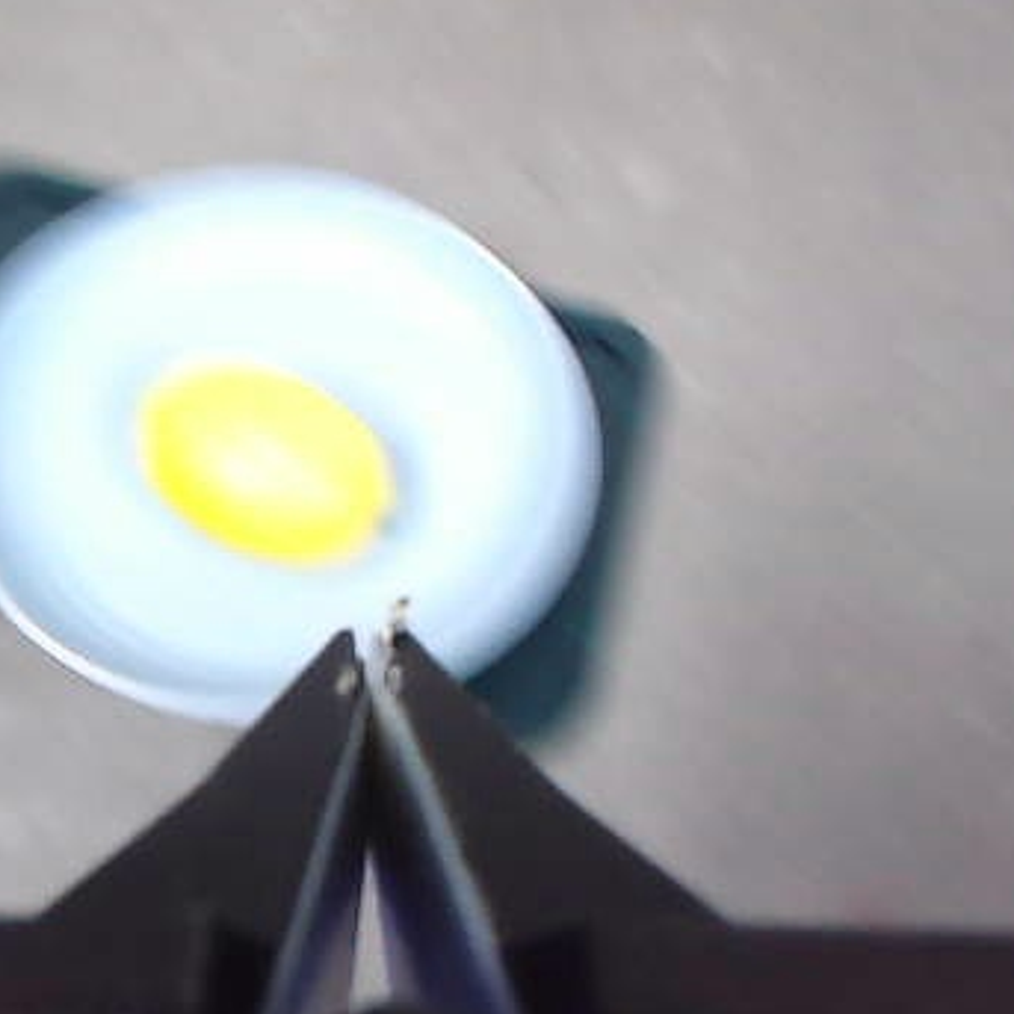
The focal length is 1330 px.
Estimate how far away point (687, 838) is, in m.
0.375
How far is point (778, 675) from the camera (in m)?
0.403
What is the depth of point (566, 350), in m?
0.428
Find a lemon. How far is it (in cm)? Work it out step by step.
Pixel: (267, 462)
Edges: (140, 402), (381, 523)
Size in pixels = √((381 − 140)² + (523 − 402)²) = 270 px
Real size ≈ 7.9 cm
Depth = focal length × real size ÷ size in pixels = 1330 × 7.9 ÷ 270 = 38.9 cm
